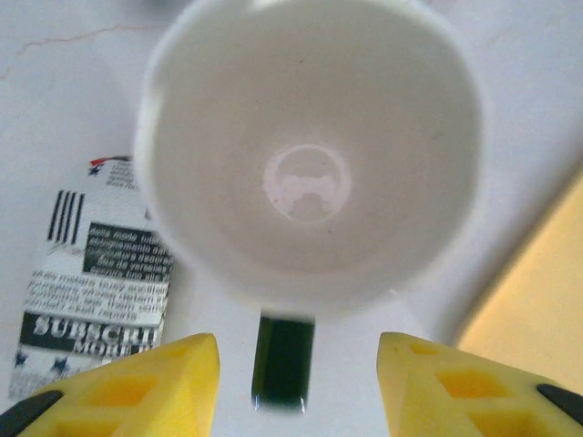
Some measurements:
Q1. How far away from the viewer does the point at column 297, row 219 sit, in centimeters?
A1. 17.6

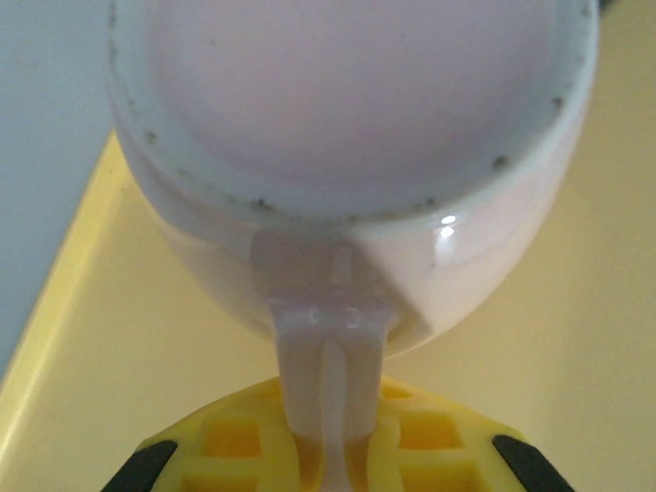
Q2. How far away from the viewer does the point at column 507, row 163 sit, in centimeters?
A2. 10.6

